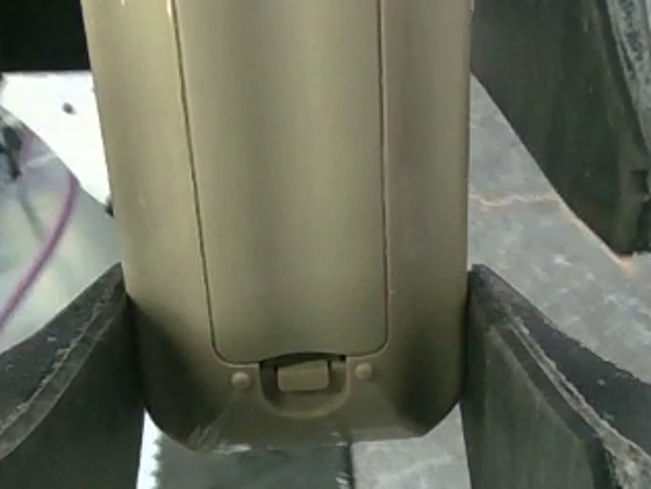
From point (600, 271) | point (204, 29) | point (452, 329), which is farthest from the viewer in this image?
point (600, 271)

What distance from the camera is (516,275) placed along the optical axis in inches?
19.86

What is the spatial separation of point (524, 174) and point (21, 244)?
413mm

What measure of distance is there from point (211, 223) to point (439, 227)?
0.099ft

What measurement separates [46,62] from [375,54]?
0.085m

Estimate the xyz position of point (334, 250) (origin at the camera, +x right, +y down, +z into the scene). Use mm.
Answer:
(1, 1, 116)

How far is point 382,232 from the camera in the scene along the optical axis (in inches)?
4.55

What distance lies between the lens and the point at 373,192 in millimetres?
112

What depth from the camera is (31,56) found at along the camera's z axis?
0.163 m

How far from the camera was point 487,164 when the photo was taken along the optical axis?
571 mm

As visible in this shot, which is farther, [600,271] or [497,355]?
[600,271]

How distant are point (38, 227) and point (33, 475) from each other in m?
0.679

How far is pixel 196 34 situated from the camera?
0.330 feet

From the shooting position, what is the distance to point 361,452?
18.61 inches

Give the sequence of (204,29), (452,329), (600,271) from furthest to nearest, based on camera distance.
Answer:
(600,271)
(452,329)
(204,29)

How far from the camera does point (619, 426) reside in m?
0.082

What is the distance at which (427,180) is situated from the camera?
0.373ft

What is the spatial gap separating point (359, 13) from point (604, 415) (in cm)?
5.0

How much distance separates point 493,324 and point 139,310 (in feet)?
0.159

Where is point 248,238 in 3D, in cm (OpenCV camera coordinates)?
(-1.0, -0.1, 11.4)

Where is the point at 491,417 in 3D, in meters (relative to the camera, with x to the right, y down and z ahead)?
(0.022, 0.023, 0.122)

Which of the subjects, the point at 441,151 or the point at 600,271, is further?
the point at 600,271
